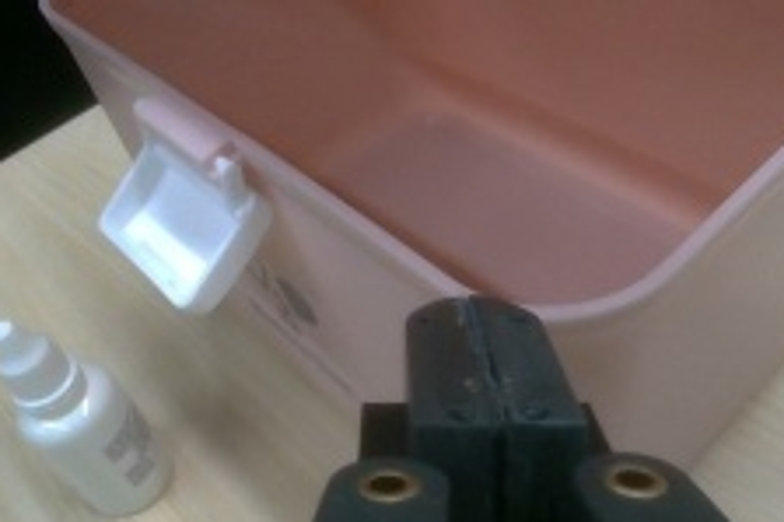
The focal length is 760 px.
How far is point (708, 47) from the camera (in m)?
0.244
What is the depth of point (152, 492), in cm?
25.3
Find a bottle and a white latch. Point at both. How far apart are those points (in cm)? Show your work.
Bottle: at (82, 422), depth: about 22.0 cm
White latch: at (183, 218), depth: about 18.3 cm
Difference in the image plane: about 6.8 cm
Depth difference = 22.0 - 18.3 = 3.7 cm
Straight-line distance = sqrt(difference in the image plane^2 + depth difference^2) = sqrt(6.8^2 + 3.7^2) = 7.7 cm
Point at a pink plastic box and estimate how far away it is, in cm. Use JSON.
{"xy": [544, 96], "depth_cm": 31.5}
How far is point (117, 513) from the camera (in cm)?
25.2
